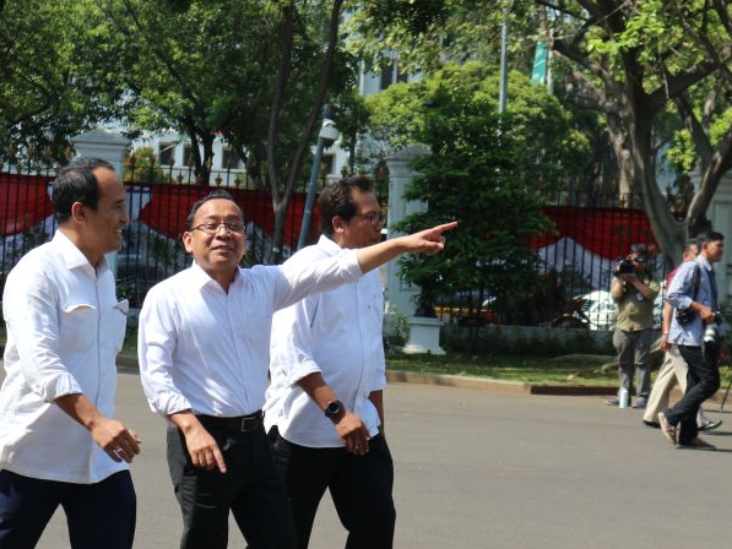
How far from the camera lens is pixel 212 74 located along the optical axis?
1676 inches

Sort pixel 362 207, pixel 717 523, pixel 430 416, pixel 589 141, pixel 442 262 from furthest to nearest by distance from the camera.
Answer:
pixel 589 141 → pixel 442 262 → pixel 430 416 → pixel 717 523 → pixel 362 207

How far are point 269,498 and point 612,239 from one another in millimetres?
20306

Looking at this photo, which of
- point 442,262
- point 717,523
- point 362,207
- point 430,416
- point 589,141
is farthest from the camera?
point 589,141

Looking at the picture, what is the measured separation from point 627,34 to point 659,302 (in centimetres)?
404

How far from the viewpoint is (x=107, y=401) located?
5.40 metres

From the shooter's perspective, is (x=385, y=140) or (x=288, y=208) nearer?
(x=288, y=208)

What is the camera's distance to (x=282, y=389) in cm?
624

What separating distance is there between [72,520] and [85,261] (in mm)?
807

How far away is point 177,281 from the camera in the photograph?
19.0 feet

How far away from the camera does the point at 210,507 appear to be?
5614 millimetres

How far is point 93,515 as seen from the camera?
525 centimetres

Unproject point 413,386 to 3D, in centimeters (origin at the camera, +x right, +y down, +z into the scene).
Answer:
(57, 133, 2012)

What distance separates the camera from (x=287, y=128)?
44.2 m

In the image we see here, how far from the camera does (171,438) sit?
232 inches

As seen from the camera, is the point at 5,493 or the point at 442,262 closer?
the point at 5,493

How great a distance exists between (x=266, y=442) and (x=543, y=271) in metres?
19.5

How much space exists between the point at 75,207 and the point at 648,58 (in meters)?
15.6

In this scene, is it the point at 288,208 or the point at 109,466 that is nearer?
the point at 109,466

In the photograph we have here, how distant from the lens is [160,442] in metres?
12.8

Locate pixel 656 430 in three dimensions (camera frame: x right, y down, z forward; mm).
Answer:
(2732, 1469, 15964)

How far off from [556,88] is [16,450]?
36.9m

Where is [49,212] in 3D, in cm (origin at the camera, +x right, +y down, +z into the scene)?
(-480, -94, 2584)
